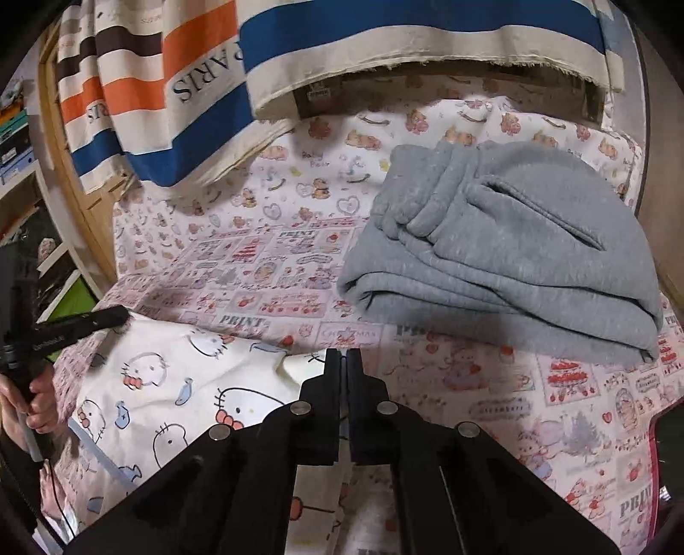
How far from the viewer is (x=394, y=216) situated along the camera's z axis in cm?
19.5

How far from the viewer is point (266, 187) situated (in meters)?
0.392

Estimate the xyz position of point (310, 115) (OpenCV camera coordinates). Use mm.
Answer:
(-45, -241, 309)

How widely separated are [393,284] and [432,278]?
0.094 ft

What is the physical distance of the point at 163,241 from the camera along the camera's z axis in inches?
20.70

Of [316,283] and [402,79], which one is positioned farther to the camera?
[402,79]

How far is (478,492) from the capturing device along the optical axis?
4.2cm

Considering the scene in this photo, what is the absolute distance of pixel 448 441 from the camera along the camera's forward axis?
6.4cm

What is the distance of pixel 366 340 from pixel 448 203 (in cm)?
12.3

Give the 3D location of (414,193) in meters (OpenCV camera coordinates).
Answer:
(0.054, -0.069, 0.181)

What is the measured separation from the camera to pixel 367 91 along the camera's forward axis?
0.341 metres

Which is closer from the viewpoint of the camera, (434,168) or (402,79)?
(434,168)

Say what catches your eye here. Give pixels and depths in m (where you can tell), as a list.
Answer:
- shelf [19, 179]
- pants [503, 247]: 0.155 m
- cream cat-print cloth [180, 384]: 0.153 m

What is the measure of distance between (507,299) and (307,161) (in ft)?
1.016

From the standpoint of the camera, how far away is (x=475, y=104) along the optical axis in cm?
24.2

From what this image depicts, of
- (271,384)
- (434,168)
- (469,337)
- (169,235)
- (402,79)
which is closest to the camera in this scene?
(271,384)

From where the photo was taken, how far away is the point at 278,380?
0.138 m

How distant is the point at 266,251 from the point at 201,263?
0.113 meters
